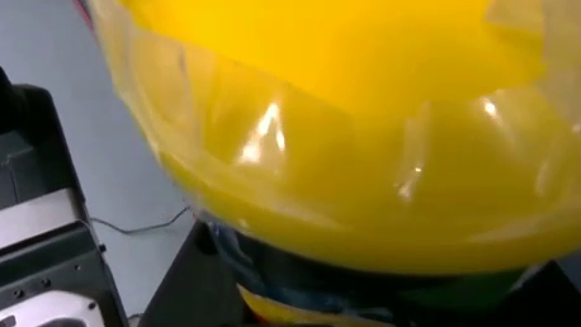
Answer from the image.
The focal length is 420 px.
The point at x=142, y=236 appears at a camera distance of 1318 millimetres.
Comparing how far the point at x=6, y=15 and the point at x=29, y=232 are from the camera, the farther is the point at x=6, y=15.
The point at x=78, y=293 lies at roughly 478 millimetres from the camera.
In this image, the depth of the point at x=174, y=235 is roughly 1304 millimetres.
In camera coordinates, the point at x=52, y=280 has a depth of 484 millimetres.
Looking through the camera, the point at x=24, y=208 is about 508 millimetres away.
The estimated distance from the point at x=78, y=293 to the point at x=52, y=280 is 34 millimetres.
